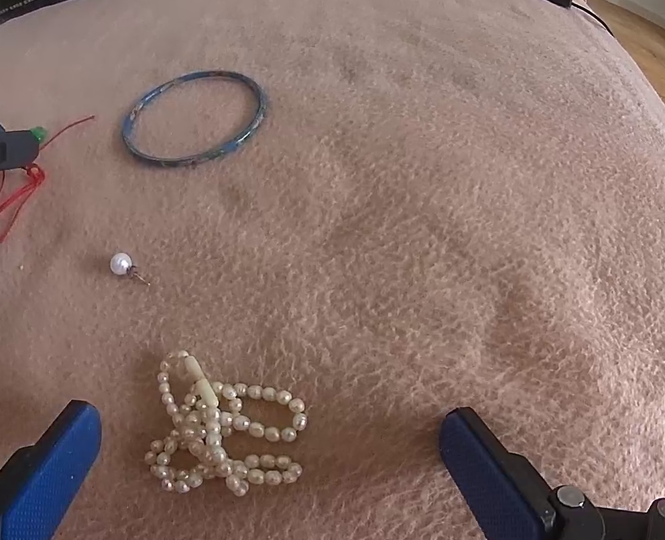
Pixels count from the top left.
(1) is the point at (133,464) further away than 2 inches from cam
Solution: yes
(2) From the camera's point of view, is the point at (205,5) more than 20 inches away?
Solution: no
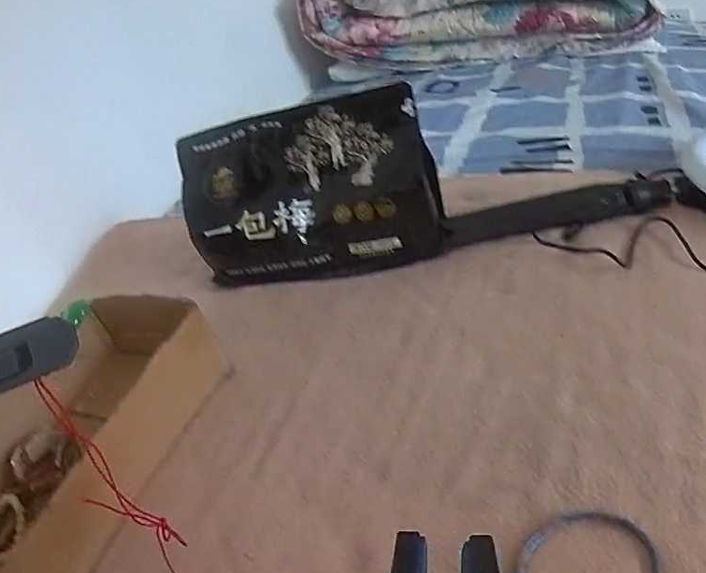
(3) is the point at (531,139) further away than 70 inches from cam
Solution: no
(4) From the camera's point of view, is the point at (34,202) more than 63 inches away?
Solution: no
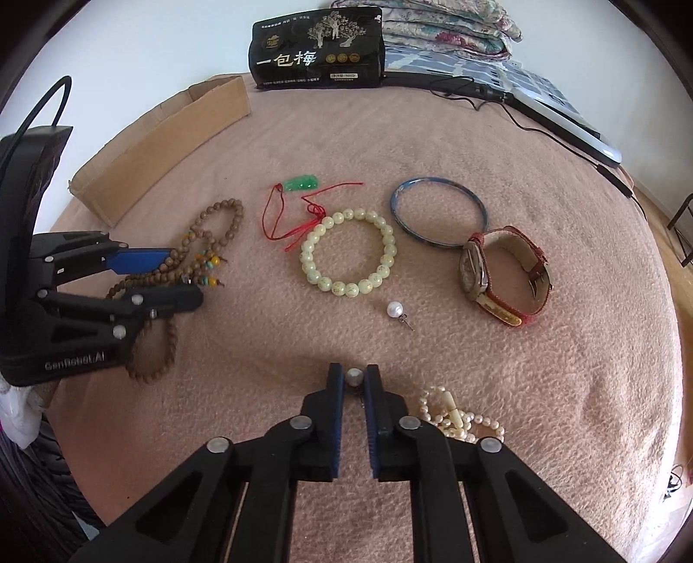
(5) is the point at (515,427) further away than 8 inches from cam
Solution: no
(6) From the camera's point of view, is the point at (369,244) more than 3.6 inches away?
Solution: yes
